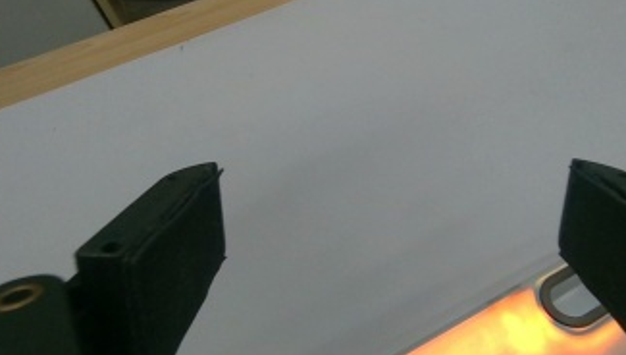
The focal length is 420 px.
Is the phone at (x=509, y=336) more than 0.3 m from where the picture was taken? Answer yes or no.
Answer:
no
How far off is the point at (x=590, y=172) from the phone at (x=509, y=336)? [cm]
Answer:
A straight line from the phone at (x=509, y=336) to the point at (x=590, y=172) would be 8.8 cm long.
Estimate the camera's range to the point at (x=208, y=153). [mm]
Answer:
Seen from the camera, the point at (x=208, y=153) lies at a depth of 232 mm.
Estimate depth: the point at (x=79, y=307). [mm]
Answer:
The z-distance from the camera to the point at (x=79, y=307) is 70 mm.
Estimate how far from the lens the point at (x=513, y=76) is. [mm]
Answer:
In this image, the depth of the point at (x=513, y=76) is roughly 228 mm.
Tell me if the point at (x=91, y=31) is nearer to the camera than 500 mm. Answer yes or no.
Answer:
no
